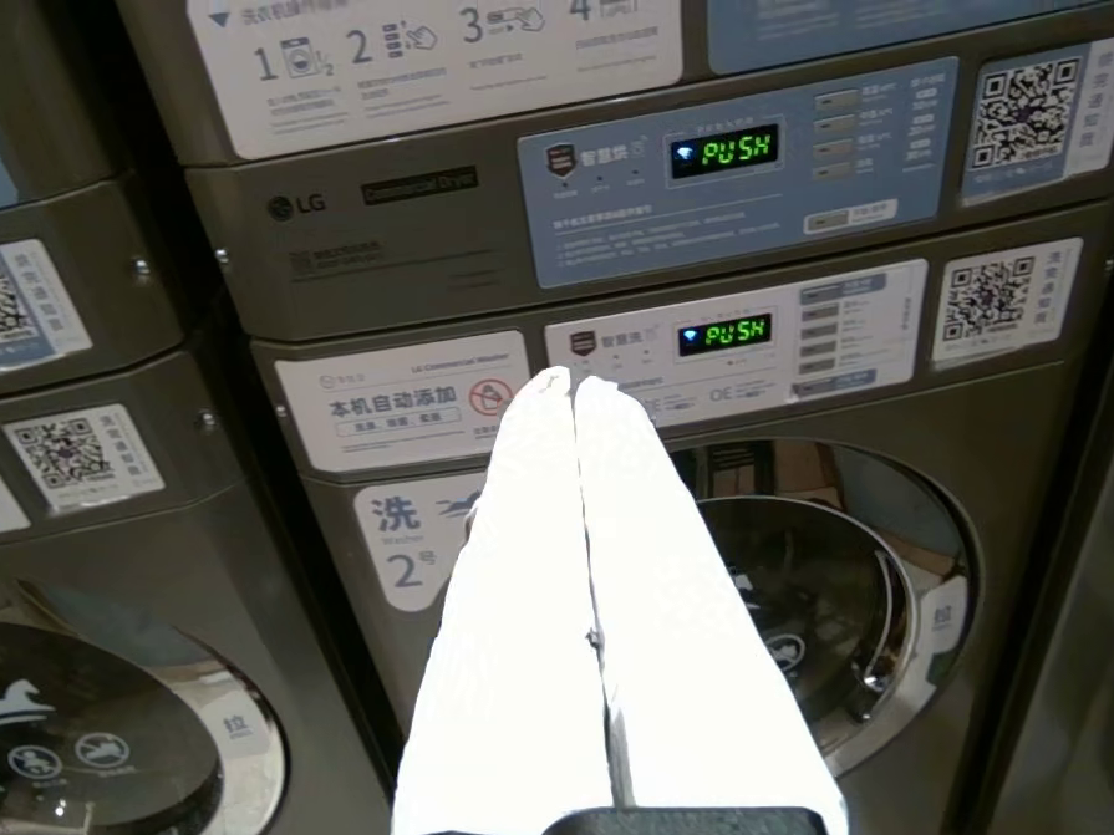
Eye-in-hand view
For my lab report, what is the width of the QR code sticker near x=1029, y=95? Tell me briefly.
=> The QR code sticker near x=1029, y=95: about 67 mm.
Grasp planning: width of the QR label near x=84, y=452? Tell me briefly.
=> Somewhere near 97 mm.
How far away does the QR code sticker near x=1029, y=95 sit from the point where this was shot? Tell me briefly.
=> Close to 533 mm.
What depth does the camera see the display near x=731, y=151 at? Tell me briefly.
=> Estimated at 536 mm.
